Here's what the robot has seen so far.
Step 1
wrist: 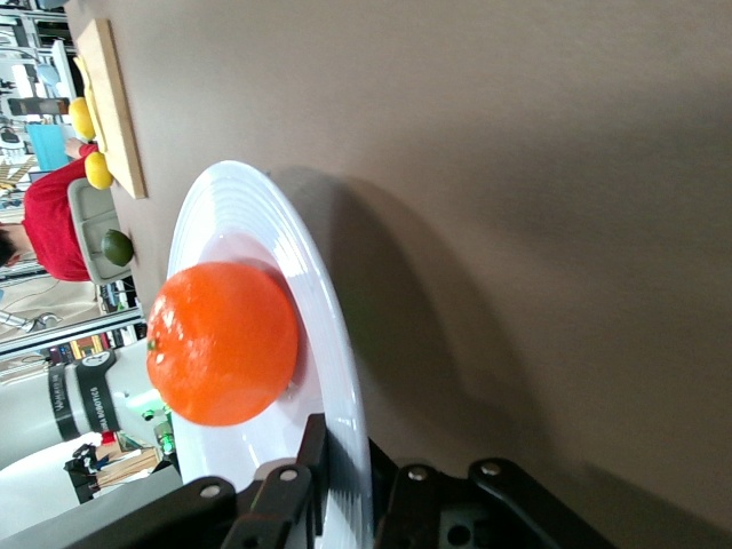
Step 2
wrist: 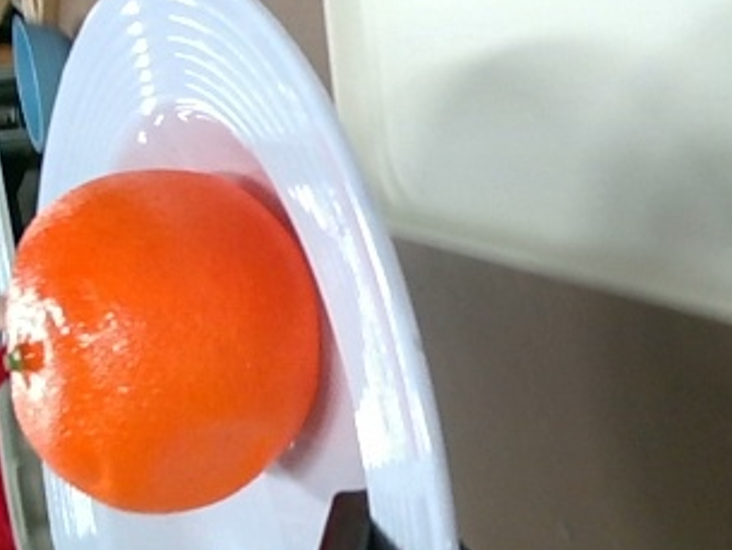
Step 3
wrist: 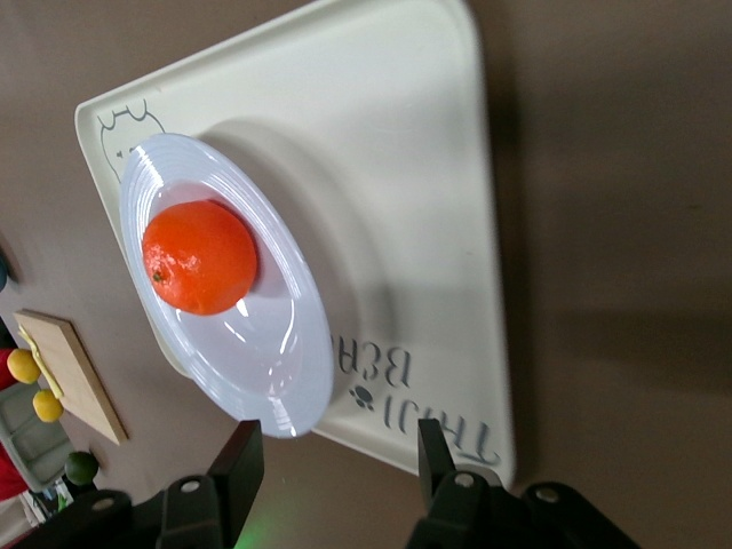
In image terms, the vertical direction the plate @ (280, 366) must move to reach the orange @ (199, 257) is up.
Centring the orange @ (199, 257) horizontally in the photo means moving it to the right.
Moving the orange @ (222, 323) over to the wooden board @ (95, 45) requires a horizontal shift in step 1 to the left.
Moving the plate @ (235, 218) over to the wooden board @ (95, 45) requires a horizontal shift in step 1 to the left.
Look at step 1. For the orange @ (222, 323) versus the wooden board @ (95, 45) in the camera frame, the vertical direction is down.
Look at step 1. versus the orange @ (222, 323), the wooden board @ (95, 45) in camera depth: farther
